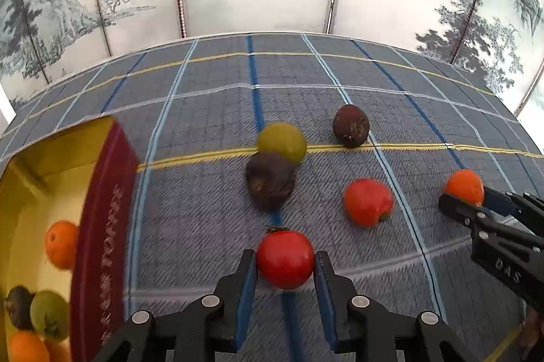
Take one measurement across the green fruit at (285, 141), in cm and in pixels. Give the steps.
Real size ≈ 3.6 cm
Edges: (259, 131), (307, 150)
Size in pixels = √((307 - 259)² + (150 - 131)²) = 52 px
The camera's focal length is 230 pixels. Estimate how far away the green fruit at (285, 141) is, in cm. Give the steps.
Distance = focal length · real size / size in pixels = 230 · 3.6 / 52 = 15.9 cm
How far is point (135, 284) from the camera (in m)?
0.121
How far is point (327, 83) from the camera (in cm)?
26.6
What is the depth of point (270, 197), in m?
0.138
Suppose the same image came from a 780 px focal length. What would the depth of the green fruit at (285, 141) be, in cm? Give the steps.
Distance = focal length · real size / size in pixels = 780 · 3.6 / 52 = 54.0 cm
